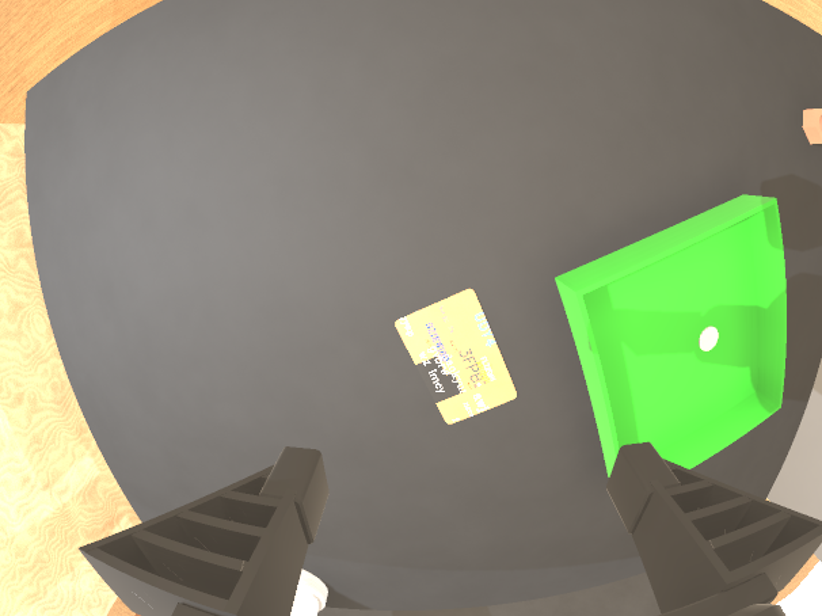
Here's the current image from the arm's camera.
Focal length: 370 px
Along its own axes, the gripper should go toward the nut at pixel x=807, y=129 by 320 millimetres to the right and 160 millimetres up.
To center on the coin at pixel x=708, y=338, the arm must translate right.
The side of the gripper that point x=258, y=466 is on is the left.
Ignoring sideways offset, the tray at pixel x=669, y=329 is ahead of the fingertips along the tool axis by 158 millimetres.
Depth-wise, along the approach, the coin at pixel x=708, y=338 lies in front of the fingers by 156 millimetres.
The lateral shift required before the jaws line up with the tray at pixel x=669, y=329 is 163 millimetres to the right.
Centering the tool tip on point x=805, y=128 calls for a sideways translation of 319 millimetres to the right.
